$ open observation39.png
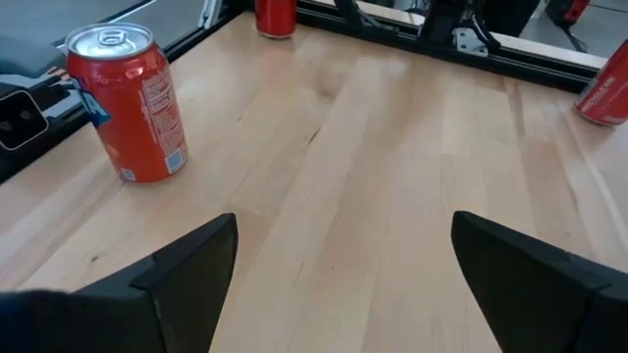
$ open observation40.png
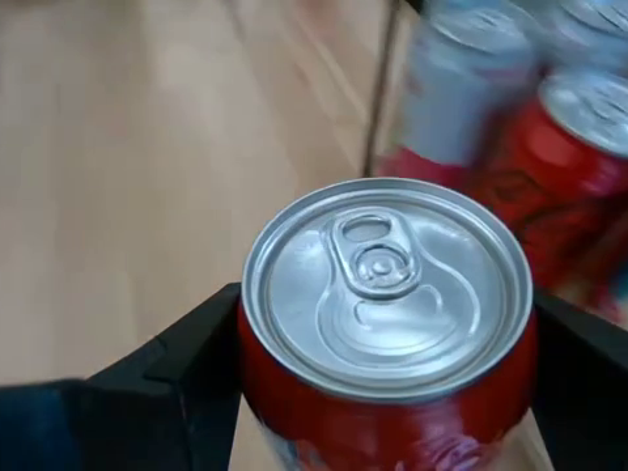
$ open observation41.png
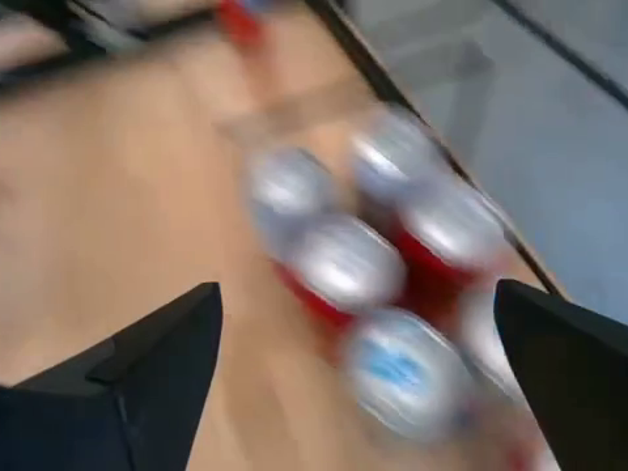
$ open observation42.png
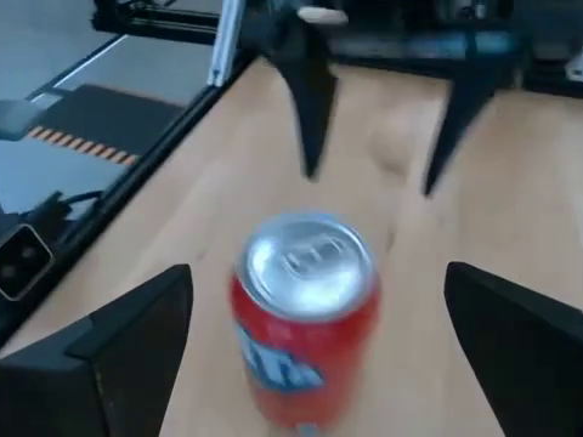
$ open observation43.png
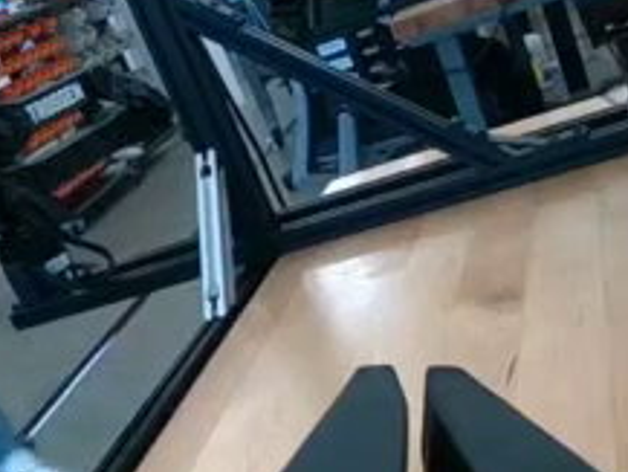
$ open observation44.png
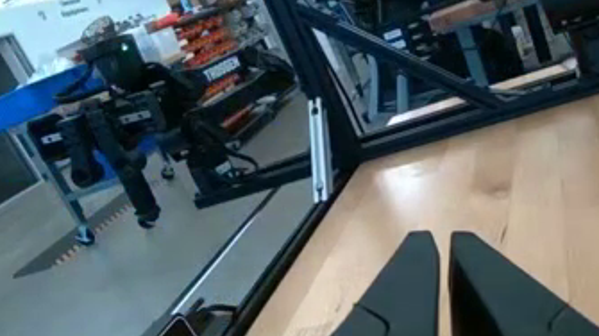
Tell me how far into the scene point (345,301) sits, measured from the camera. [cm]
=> 48.9
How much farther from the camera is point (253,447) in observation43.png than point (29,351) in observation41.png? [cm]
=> 10.5
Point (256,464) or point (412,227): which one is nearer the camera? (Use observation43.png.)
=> point (256,464)
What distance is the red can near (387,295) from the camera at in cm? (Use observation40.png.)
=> 7.5
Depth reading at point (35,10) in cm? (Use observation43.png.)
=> 494.9
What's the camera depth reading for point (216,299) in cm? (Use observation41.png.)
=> 10.3
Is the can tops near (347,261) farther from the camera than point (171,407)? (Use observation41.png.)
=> yes
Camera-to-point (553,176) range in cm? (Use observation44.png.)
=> 51.6
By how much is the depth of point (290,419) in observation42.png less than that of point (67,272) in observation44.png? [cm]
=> 377.6
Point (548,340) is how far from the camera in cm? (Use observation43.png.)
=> 49.7
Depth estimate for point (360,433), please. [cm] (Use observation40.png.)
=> 6.7
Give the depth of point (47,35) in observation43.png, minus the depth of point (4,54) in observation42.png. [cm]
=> 270.6
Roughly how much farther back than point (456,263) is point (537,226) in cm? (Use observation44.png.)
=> 35.7
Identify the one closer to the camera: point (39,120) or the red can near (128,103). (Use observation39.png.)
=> red can near (128,103)
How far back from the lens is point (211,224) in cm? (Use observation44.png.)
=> 362.5
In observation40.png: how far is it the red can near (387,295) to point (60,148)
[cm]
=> 37.6
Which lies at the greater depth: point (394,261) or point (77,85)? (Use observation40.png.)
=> point (77,85)
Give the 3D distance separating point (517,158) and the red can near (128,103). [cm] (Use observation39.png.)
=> 40.2
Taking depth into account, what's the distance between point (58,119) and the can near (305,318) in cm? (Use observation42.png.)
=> 202.5
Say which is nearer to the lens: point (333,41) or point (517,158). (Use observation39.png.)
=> point (517,158)
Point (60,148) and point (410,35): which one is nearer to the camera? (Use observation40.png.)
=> point (60,148)
